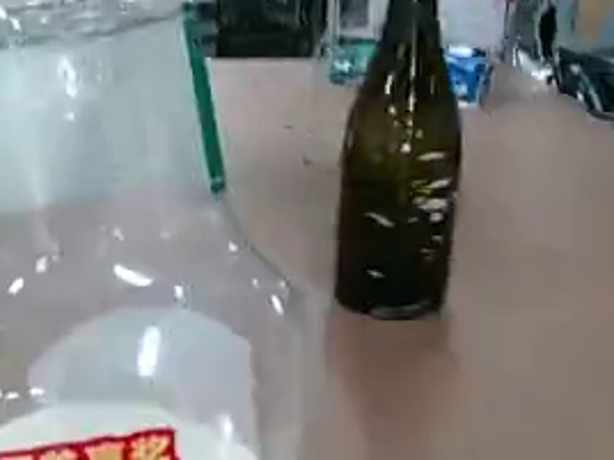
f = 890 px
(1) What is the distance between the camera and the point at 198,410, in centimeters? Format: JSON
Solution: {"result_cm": 10.6}
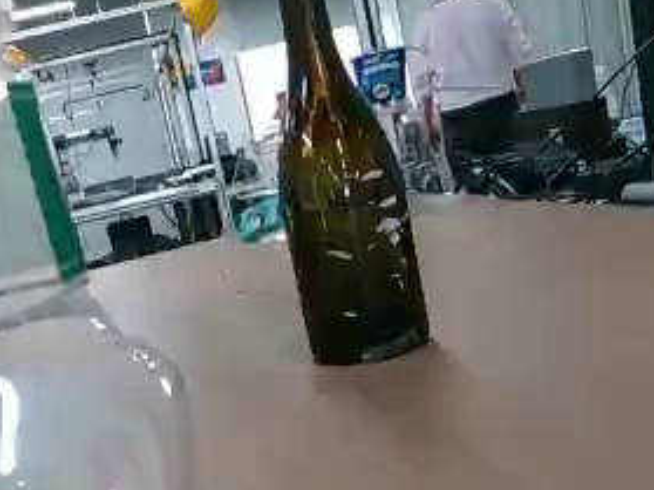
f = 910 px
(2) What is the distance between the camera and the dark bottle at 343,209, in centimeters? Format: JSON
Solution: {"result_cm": 62.0}
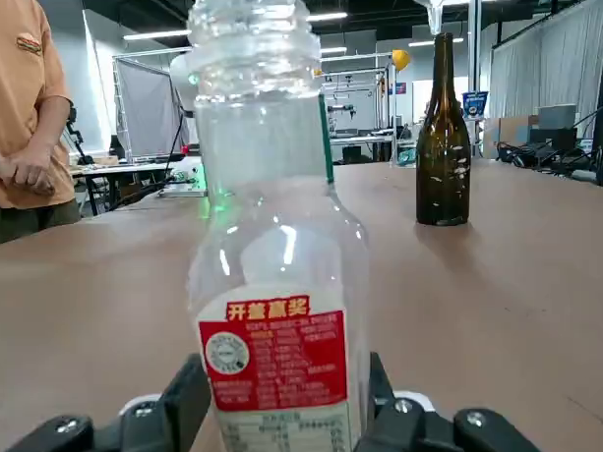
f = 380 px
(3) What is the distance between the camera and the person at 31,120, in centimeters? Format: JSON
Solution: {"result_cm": 100.8}
